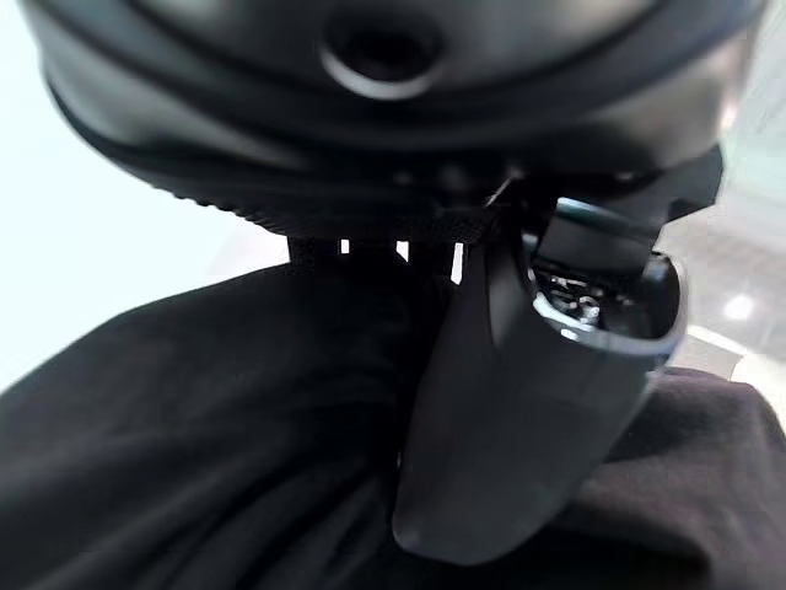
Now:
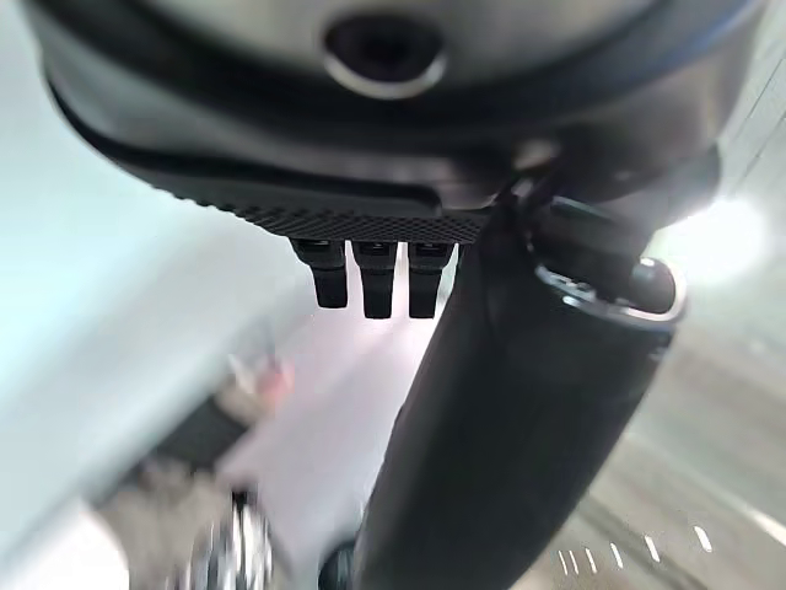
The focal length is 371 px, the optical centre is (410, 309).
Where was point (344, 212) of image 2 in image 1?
on the gripper
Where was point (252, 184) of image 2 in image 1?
on the gripper
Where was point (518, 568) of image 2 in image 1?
on the gripper
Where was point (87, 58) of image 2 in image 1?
on the gripper
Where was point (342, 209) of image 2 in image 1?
on the gripper
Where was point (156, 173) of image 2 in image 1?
on the gripper
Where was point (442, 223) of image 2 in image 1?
on the gripper
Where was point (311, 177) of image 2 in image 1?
on the gripper
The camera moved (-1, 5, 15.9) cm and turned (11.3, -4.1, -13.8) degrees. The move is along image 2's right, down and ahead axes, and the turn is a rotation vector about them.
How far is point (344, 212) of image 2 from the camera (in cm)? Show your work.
Match in image 1: it moves with the camera, so can't triangulate
Depth ≈ 7.4 cm
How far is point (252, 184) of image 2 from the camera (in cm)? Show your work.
Match in image 1: it moves with the camera, so can't triangulate
Depth ≈ 6.4 cm
